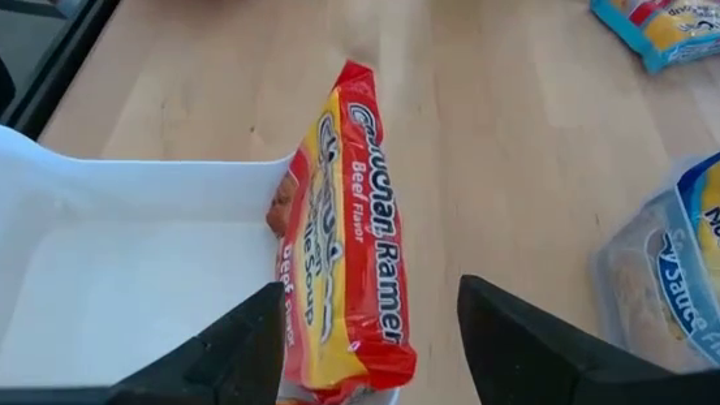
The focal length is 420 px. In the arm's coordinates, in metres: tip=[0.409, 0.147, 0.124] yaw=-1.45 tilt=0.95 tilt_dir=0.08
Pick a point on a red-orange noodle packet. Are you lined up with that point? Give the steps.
Red-orange noodle packet: pixel (346, 235)
Going straight down, the gripper lands at: (356, 335)
Gap right in the picture: about -0.003 m
Gap up in the picture: about 0.033 m
Picture right, in the arm's axes = (cos(yaw), sin(yaw)) = (cos(-1.45), sin(-1.45)) = (0.121, -0.993)
Picture up, in the arm's axes = (-sin(yaw), cos(yaw)) = (0.993, 0.121)
Move = gap right * picture right + gap up * picture up = -0.003 * (0.121, -0.993) + 0.033 * (0.993, 0.121) = (0.032, 0.007) m
Target = tip + move = (0.409, 0.147) + (0.032, 0.007) = (0.441, 0.154) m
Distance to move = sqrt(0.032^2 + 0.007^2) = 0.033 m
Lined up (within 0.02 m)? 0.033 >= 0.02, so no
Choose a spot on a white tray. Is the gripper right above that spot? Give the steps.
White tray: pixel (65, 195)
Going straight down, the gripper lands at: (356, 335)
Gap right in the picture: about -0.151 m
Gap up in the picture: about 0.102 m
Picture right, in the arm's axes = (cos(yaw), sin(yaw)) = (cos(-1.45), sin(-1.45)) = (0.121, -0.993)
Picture up, in the arm's axes = (-sin(yaw), cos(yaw)) = (0.993, 0.121)
Move = gap right * picture right + gap up * picture up = -0.151 * (0.121, -0.993) + 0.102 * (0.993, 0.121) = (0.083, 0.162) m
Target = tip + move = (0.409, 0.147) + (0.083, 0.162) = (0.492, 0.309) m
Distance to move = sqrt(0.083^2 + 0.162^2) = 0.182 m
Lined up (within 0.02 m)? 0.182 >= 0.02, so no
